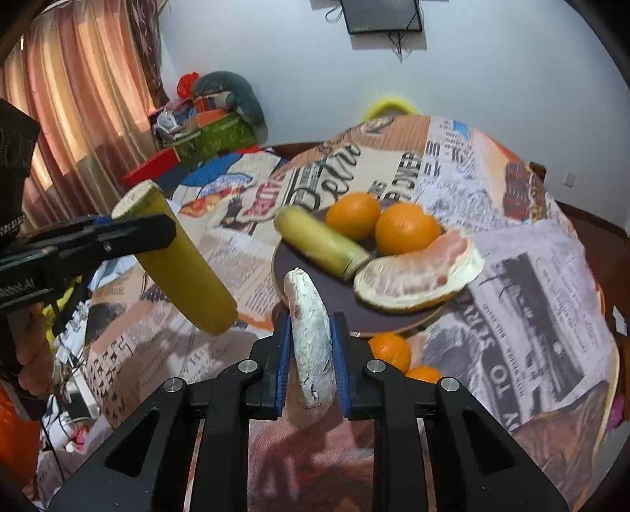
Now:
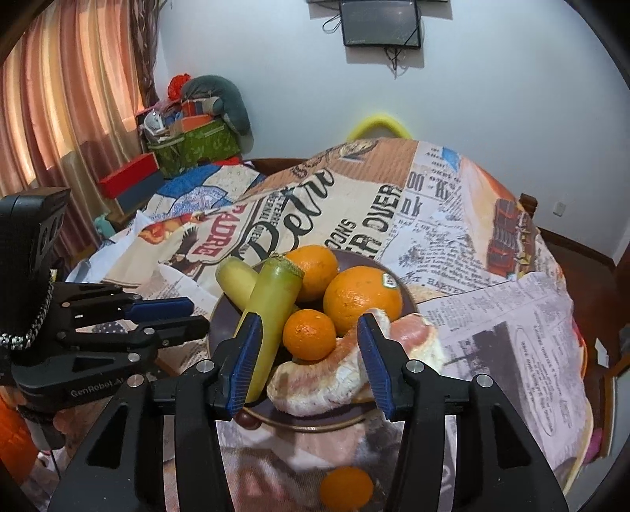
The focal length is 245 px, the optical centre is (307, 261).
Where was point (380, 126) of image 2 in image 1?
[391, 107]
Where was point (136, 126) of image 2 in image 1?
[150, 126]
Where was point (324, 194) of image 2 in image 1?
[353, 163]
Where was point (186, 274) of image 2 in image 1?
[239, 231]
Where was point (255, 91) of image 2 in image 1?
[266, 83]
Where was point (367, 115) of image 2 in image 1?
[378, 98]
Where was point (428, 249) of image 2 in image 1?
[452, 200]
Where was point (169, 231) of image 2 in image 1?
[211, 205]
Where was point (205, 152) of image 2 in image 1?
[222, 144]
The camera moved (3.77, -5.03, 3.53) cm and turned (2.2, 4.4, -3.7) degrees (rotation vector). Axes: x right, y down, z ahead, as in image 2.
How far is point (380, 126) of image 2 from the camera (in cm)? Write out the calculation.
In image 1: (391, 107)
Lens distortion: too large to triangulate
Depth by eye ≈ 116.1 cm
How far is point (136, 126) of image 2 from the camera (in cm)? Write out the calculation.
In image 1: (150, 126)
Lens distortion: too large to triangulate
Depth by eye ≈ 126.7 cm
